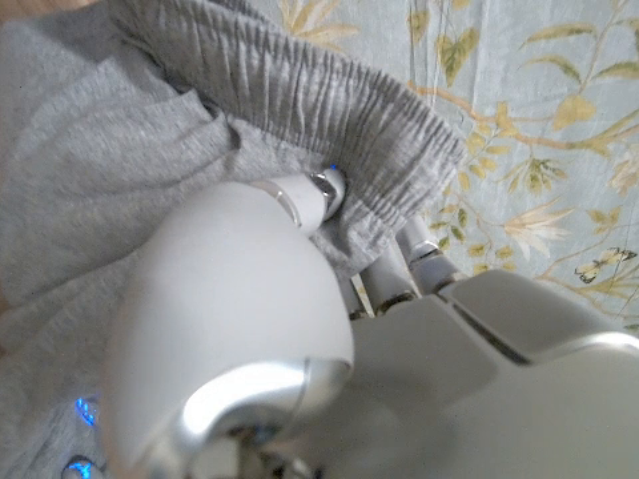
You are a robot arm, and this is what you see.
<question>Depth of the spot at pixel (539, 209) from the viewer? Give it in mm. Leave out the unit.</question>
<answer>447</answer>
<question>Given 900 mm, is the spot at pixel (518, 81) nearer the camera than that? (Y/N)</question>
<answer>Y</answer>
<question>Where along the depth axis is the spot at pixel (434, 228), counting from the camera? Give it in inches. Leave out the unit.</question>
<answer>20.1</answer>
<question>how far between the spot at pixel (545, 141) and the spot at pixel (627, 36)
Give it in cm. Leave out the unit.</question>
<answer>11.1</answer>
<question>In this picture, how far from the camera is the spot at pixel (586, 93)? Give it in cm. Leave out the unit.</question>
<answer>34.1</answer>
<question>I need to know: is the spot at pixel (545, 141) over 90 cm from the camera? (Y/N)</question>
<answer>N</answer>
